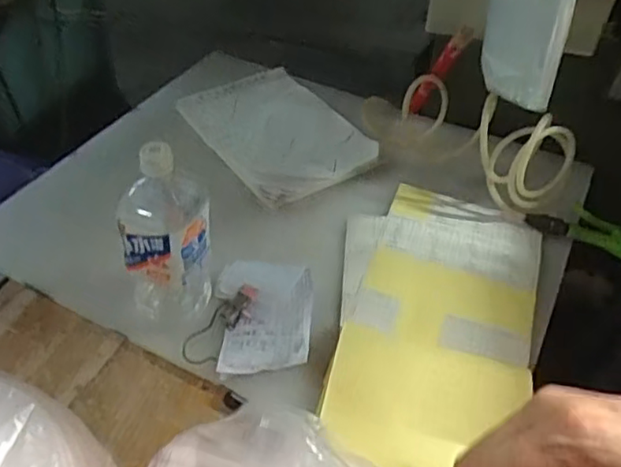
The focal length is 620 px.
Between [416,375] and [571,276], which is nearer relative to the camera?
[416,375]

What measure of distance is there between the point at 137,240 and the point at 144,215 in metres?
0.03

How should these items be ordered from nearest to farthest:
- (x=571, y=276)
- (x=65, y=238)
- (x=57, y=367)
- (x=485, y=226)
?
(x=57, y=367)
(x=65, y=238)
(x=485, y=226)
(x=571, y=276)

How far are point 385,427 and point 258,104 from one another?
1.782 ft

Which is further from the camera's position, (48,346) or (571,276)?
(571,276)

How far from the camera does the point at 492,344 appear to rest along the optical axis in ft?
2.21

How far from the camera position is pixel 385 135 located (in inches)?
37.26

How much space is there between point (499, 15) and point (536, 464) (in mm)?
611

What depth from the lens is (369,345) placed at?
0.66 m

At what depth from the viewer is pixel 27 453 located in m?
0.47

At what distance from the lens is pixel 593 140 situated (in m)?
0.94

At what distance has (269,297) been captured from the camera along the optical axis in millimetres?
688

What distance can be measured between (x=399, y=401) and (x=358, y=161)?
0.38m

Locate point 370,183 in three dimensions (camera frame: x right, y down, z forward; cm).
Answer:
(8.4, -7.0, 86.9)

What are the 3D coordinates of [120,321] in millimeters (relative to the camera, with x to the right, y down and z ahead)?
(-207, 96, 673)

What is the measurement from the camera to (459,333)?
0.69 meters

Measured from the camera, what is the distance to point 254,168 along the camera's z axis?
0.84 meters

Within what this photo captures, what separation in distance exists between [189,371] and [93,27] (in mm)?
1121

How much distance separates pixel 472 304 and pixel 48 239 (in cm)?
49.8

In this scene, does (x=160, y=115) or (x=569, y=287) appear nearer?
(x=160, y=115)

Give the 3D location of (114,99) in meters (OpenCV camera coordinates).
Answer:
(-0.513, -0.350, 1.604)

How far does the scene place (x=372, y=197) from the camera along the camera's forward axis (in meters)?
0.86

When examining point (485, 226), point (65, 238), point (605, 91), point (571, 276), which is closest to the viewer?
point (65, 238)
